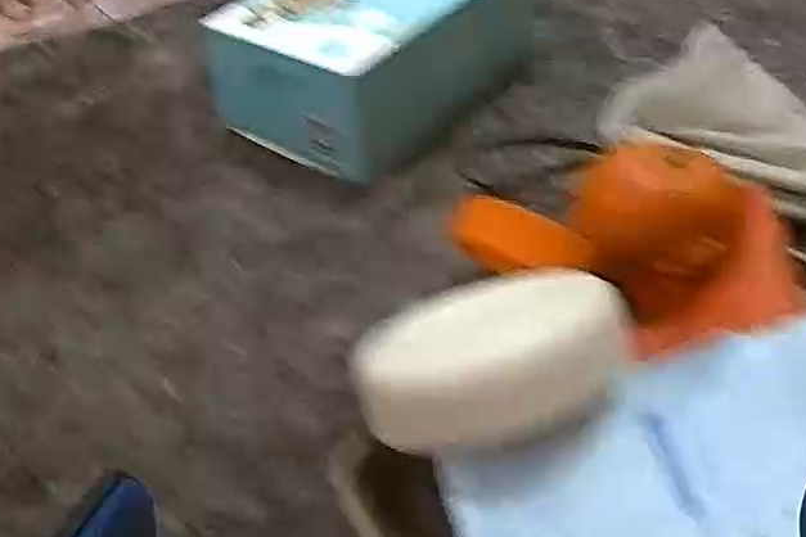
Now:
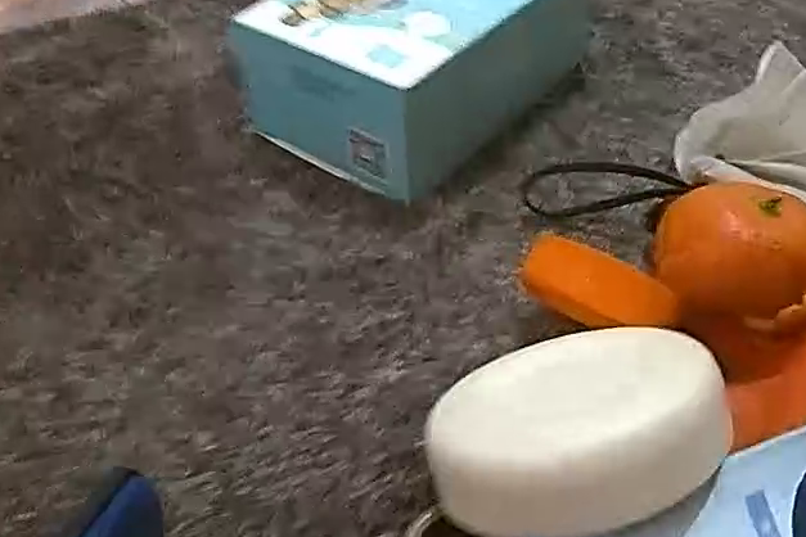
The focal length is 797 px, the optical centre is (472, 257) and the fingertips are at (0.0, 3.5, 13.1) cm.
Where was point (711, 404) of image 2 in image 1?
[607, 333]
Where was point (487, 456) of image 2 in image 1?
[401, 379]
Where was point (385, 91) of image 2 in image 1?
[335, 80]
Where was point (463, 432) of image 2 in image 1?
[382, 360]
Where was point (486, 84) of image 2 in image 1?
[434, 74]
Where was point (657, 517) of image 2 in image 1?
[554, 433]
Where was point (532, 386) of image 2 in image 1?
[444, 320]
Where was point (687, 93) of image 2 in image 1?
[625, 75]
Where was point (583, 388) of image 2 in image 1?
[488, 320]
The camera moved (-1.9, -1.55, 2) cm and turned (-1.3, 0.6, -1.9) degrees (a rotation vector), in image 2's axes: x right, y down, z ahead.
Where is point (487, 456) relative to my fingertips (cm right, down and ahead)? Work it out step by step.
In image 1: (401, 379)
Lens distortion: small
Without the rotation = (401, 379) rotated by (1.3, -0.6, 1.9) degrees = (389, 358)
Shift in x = 389 - 487 = -98 px
Pixels from centre = 389 - 472 = -83 px
Depth = (focal length · move right - pixels from centre · move ahead) / shift = (797 · (-1.9) - (-83) · 2) / (-98) = (-1514.3 - (-166)) / (-98) = -1348.3 / (-98) = 13.8 cm
Right of the camera = (x - centre x) · depth / focal length = (487 - 472) · 13.8 / 797 = 0.3 cm
Down from the camera = (y - centre y) · depth / focal length = (456 - 257) · 13.8 / 797 = 3.4 cm
From the fingertips = (right, down, depth) - fingertips = (0.3, 3.4, 13.8) - (0.0, 3.5, 13.1) = (0.3, -0.1, 0.7) cm
Between the fingers? maybe
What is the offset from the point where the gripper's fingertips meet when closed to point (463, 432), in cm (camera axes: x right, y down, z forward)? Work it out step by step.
In image 1: (382, 360)
Lens distortion: small
Without the rotation = (382, 360) rotated by (1.3, -0.6, 1.9) degrees = (371, 339)
Shift in y = 339 - 432 = -93 px
Pixels from centre = 339 - 257 = 82 px
Depth = (focal length · move down - pixels from centre · move ahead) / shift = (797 · (-1.55) - 82 · 2) / (-93) = (-1235.35 - 164) / (-93) = -1399.35 / (-93) = 15.0 cm
Right of the camera = (x - centre x) · depth / focal length = (463 - 472) · 15.0 / 797 = -0.2 cm
Down from the camera = (y - centre y) · depth / focal length = (432 - 257) · 15.0 / 797 = 3.3 cm
From the fingertips = (right, down, depth) - fingertips = (-0.2, 3.3, 15.0) - (0.0, 3.5, 13.1) = (-0.2, -0.2, 1.9) cm
Between the fingers? no
